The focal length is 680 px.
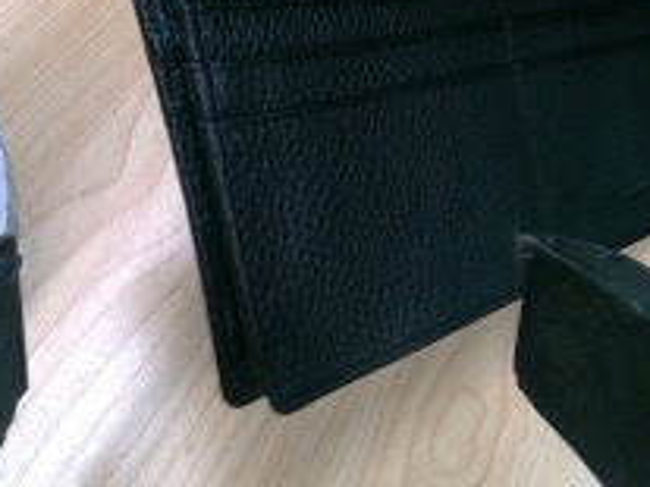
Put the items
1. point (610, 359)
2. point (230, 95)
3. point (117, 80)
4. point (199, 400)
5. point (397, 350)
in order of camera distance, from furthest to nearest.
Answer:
point (117, 80)
point (199, 400)
point (397, 350)
point (230, 95)
point (610, 359)

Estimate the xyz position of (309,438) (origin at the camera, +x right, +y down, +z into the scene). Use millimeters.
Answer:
(-5, 51, 180)

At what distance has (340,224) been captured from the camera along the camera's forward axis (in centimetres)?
13.6

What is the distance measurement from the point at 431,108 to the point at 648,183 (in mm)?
91

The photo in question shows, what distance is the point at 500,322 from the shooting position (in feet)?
0.685

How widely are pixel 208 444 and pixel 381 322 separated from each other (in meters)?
0.062

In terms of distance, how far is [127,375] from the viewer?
6.85 inches

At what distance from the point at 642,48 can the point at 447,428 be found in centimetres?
12.6

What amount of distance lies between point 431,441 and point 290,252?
0.085m

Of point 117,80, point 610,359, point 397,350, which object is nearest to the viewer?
point 610,359

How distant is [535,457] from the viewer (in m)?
0.194

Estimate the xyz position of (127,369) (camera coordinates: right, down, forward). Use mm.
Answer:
(-52, 33, 175)

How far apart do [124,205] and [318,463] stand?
0.090 m

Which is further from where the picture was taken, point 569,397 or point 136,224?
point 136,224

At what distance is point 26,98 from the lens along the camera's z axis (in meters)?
0.202

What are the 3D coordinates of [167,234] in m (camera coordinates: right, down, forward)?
(-0.046, -0.003, 0.194)

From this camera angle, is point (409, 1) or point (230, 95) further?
point (409, 1)

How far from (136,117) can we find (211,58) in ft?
0.320

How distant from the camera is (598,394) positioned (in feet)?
0.282

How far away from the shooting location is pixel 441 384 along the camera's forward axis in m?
0.196

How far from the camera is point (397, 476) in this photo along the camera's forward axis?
0.182m

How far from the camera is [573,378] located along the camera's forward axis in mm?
90
